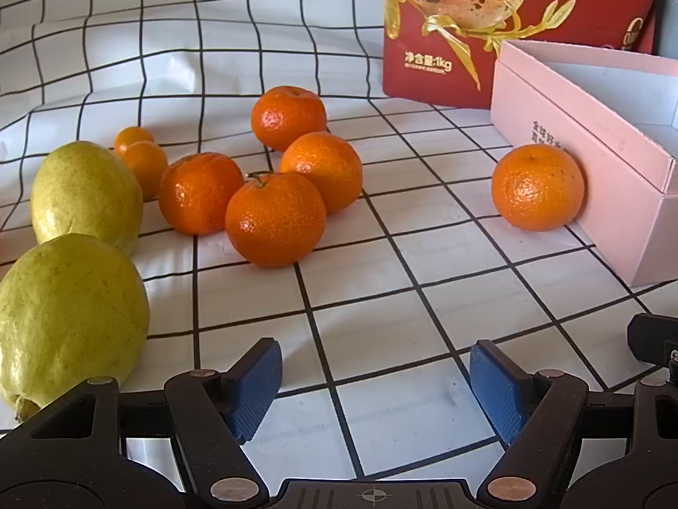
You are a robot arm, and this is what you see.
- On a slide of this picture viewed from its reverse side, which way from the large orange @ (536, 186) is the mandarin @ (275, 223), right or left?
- right
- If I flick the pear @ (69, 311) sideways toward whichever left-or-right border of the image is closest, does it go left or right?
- left
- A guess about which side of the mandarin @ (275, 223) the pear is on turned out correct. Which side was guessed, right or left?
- left
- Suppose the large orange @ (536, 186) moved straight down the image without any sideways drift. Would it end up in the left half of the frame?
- no
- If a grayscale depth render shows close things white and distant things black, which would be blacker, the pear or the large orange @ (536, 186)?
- the large orange
